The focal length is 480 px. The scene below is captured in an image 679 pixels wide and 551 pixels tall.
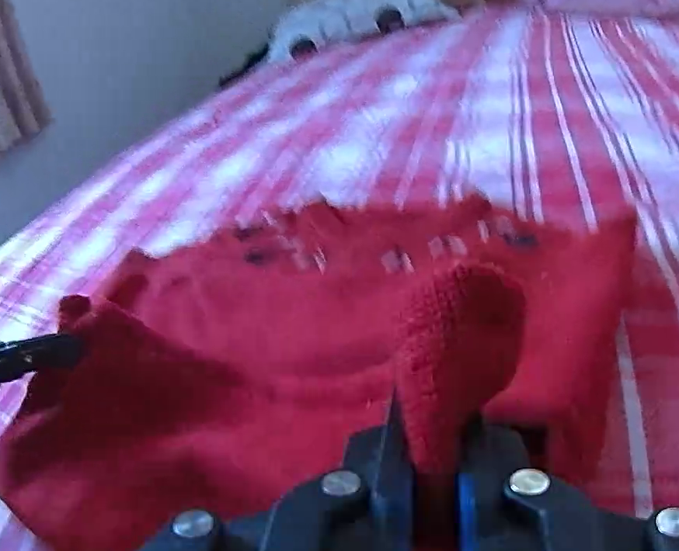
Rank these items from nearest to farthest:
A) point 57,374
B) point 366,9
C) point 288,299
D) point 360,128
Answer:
point 57,374, point 288,299, point 360,128, point 366,9

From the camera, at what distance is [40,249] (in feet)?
2.12

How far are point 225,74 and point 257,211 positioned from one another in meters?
1.88

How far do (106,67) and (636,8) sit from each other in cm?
182.8

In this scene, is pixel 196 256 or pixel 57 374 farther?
pixel 196 256

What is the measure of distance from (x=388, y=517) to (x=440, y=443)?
20 mm

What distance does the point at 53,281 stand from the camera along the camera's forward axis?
1.750 feet

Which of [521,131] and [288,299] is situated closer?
[288,299]

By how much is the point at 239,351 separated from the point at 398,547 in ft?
0.81

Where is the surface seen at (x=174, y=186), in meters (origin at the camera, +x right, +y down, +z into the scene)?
(-0.242, -0.125, 0.652)

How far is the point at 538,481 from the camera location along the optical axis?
0.07 m

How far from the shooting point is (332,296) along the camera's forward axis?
0.33m

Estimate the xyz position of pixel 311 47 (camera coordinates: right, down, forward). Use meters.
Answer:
(-0.106, -0.683, 1.321)

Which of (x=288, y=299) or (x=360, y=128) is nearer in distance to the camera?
(x=288, y=299)

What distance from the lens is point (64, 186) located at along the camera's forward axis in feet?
4.97

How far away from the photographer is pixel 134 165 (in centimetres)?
82.3

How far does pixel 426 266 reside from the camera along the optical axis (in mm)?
324

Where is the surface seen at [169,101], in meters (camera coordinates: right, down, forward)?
(-0.776, -0.751, 1.910)

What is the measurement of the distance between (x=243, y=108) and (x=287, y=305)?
74.8 cm

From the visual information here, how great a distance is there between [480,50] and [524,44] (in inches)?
3.58

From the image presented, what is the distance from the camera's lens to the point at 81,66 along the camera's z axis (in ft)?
4.88

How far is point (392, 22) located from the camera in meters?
1.27

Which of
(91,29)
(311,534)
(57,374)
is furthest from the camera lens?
(91,29)
